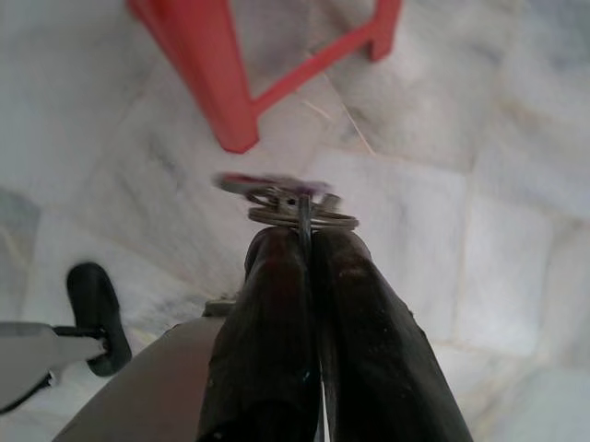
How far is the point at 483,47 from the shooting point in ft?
2.03

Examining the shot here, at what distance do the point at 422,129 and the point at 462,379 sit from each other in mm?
433

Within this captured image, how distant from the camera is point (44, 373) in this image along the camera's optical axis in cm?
44.5

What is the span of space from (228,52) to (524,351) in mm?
656

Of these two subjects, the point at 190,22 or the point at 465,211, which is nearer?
the point at 190,22

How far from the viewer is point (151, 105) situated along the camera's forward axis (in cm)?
62.9

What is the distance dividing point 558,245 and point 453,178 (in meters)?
0.21

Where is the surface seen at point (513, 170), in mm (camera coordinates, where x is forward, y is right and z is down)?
(621, 373, -80)

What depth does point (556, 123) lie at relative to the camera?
2.033ft

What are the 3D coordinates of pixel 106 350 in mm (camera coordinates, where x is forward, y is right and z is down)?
(606, -310, 219)

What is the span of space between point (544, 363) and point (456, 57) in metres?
0.54

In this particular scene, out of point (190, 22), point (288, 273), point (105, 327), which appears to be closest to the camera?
point (288, 273)

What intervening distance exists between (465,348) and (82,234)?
2.253 ft

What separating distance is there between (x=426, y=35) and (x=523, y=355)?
0.57 metres

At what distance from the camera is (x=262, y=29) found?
61.9 centimetres

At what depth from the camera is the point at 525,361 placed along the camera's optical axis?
2.045 ft

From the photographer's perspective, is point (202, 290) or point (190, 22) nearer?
point (190, 22)

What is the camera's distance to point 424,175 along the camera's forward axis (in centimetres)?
62.1

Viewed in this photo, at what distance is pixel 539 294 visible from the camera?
0.62 meters

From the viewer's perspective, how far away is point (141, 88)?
630 mm

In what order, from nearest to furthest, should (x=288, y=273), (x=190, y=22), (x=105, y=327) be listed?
(x=288, y=273) → (x=190, y=22) → (x=105, y=327)

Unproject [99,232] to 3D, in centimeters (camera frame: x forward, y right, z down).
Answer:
(63.5, -33.7, 2.6)

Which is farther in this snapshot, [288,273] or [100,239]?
[100,239]
